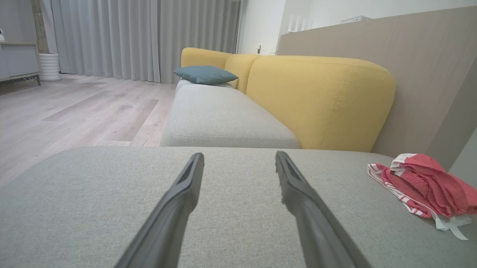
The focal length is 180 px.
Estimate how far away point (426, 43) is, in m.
0.630
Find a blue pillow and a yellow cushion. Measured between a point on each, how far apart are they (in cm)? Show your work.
Blue pillow: pixel (201, 75), depth ≈ 165.6 cm
Yellow cushion: pixel (327, 94), depth ≈ 69.7 cm
Difference across the image ≈ 80.3 cm
Depth difference = 165.6 − 69.7 = 95.9 cm
Straight-line distance = √(difference across the image² + depth difference²) = √(80.3² + 95.9²) = 125.1 cm
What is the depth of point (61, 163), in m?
0.354
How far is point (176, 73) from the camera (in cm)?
182.4
